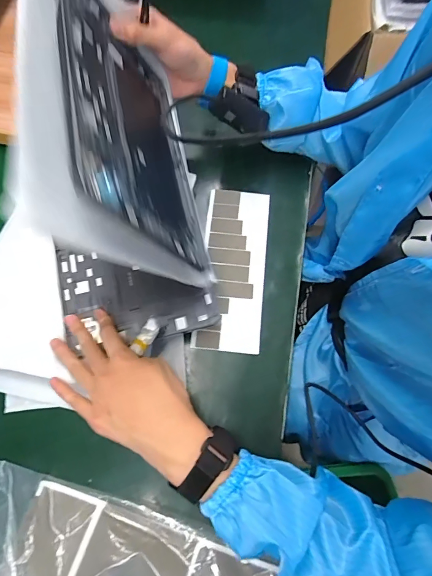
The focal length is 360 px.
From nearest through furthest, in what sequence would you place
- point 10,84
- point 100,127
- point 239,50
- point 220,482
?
point 100,127, point 220,482, point 10,84, point 239,50

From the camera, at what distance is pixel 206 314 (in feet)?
1.344

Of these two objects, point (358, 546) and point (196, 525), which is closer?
point (358, 546)

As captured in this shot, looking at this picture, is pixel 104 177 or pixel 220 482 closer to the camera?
pixel 104 177

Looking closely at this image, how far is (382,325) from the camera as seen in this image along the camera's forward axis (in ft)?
1.167

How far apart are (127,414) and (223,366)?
0.131 m

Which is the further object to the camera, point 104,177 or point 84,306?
point 84,306

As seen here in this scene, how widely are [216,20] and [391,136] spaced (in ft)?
1.619

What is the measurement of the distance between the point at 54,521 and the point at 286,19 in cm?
82.3

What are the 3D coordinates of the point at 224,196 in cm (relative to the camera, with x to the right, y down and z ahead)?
(1.2, -12.5, 49.1)

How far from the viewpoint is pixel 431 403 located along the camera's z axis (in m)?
0.312

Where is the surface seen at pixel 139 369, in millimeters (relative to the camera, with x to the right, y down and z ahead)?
(-71, 76, 335)

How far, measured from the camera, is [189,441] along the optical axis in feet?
1.000

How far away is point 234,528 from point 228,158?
0.438 metres

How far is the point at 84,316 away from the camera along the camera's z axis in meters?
0.403

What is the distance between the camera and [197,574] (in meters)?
0.336

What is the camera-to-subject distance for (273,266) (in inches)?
18.13

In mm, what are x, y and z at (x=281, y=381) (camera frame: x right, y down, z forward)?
(76, 108, 421)

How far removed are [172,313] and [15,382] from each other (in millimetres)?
188

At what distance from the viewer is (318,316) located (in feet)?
1.785

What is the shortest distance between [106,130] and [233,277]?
0.239 m

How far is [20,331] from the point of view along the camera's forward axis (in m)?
0.392

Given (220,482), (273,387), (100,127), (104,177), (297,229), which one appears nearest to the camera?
(104,177)
